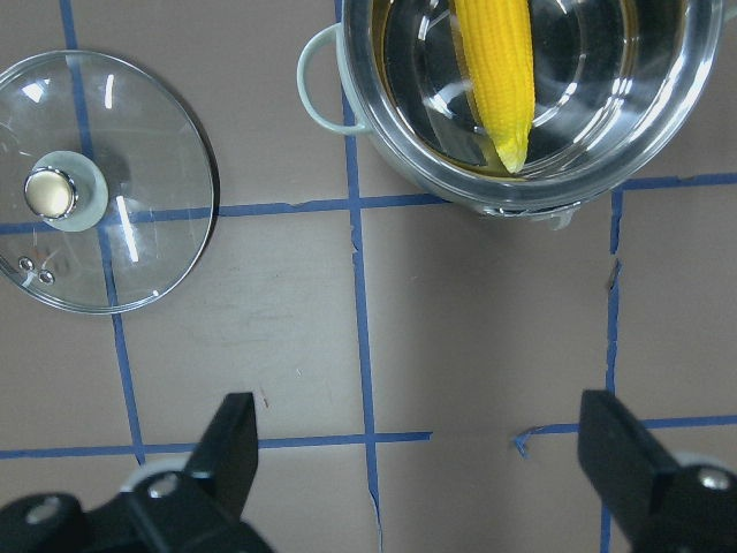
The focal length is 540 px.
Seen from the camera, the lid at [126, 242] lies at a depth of 0.51 meters.
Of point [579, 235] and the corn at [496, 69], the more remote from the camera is point [579, 235].
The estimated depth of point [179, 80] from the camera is 0.48 meters.
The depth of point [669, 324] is 0.52 meters.
